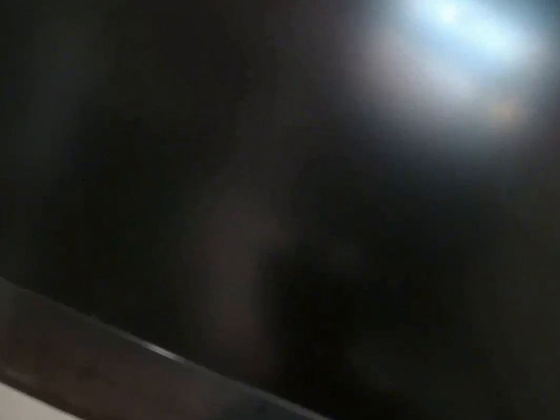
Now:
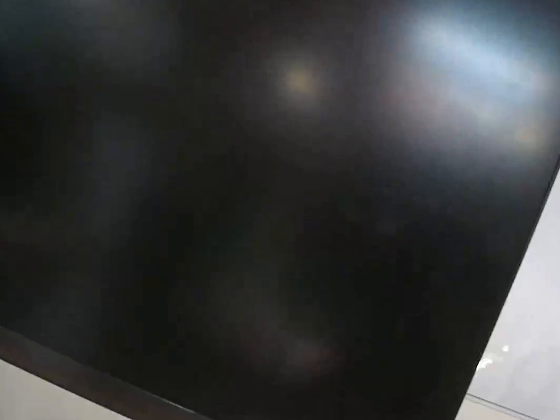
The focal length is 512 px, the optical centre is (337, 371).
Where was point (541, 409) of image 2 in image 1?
hidden
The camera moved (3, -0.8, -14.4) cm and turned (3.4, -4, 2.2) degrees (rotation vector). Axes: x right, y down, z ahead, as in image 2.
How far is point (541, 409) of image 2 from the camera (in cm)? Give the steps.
Same point in image 1: hidden, so can't triangulate
Depth ≈ 245.6 cm
